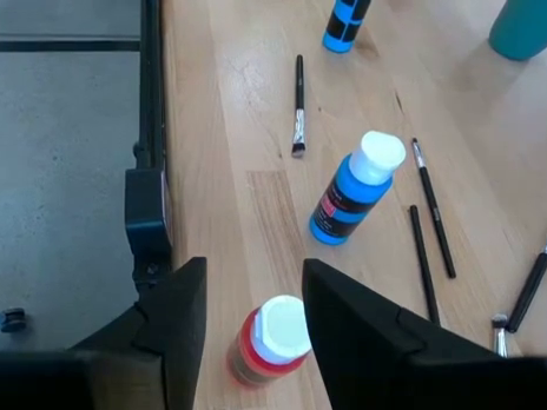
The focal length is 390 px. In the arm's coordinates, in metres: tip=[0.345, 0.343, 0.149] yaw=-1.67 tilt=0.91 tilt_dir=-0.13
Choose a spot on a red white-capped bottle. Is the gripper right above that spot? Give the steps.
Red white-capped bottle: at (269, 343)
Going straight down, the gripper lands at: (235, 349)
Offset right in the picture ≈ 0.012 m
Offset up in the picture ≈ -0.006 m
Picture right, in the arm's axes = (cos(yaw), sin(yaw)) = (cos(-1.67), sin(-1.67)) = (-0.099, -0.995)
Picture up, in the arm's axes = (-sin(yaw), cos(yaw)) = (0.995, -0.099)
Move = offset right × picture right + offset up × picture up = 0.012 × (-0.099, -0.995) + (-0.006) × (0.995, -0.099) = (-0.007, -0.011) m
Goal = tip + move = (0.345, 0.343) + (-0.007, -0.011) = (0.338, 0.332) m
Distance to move = √((-0.007)² + (-0.011)²) = 0.013 m
Lined up (within 0.02 m)? 0.013 < 0.02, so yes
